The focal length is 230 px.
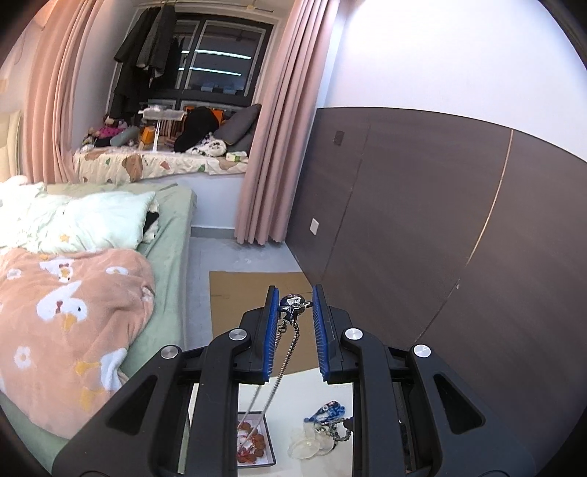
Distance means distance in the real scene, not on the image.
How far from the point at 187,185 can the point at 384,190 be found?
4.575ft

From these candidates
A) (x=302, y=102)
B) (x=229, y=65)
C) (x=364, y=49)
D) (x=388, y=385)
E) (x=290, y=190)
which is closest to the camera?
(x=388, y=385)

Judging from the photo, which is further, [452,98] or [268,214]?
[268,214]

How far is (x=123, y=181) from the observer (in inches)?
52.29

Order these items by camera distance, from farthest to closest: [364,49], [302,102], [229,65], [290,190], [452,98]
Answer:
[229,65], [290,190], [302,102], [364,49], [452,98]

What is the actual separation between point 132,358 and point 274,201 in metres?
1.493

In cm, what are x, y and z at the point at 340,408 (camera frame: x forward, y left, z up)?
(39.3, -10.6, -39.1)

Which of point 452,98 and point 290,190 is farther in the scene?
point 290,190

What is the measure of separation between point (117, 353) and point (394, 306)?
3.250 ft

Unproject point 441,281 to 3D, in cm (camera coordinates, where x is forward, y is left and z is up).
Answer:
(67.8, -53.5, -16.8)

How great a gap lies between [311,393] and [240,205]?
4.802ft

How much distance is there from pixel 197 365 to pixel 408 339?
951mm

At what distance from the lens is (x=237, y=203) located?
1805 mm

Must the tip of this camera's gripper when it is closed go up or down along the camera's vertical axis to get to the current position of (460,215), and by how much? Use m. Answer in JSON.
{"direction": "up", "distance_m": 0.105}

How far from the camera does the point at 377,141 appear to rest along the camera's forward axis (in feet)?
3.350

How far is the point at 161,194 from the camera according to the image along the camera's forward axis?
4.152ft

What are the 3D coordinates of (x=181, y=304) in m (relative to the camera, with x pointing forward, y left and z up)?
(0.637, 0.360, -0.220)

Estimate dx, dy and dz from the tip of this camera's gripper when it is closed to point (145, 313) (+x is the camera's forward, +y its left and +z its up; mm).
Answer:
(365, 405, -177)

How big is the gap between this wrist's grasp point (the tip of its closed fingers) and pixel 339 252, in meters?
1.197

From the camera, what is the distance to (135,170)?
135.1 centimetres

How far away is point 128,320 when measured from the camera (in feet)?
1.432

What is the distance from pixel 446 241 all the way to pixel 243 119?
5.906ft

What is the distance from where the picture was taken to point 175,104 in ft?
6.465

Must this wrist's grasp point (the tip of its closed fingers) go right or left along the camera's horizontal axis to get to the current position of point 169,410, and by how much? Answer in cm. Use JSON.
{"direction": "left", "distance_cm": 3.7}

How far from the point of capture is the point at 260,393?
0.412m

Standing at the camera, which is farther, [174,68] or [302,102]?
[174,68]

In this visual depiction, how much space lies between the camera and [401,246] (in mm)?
881
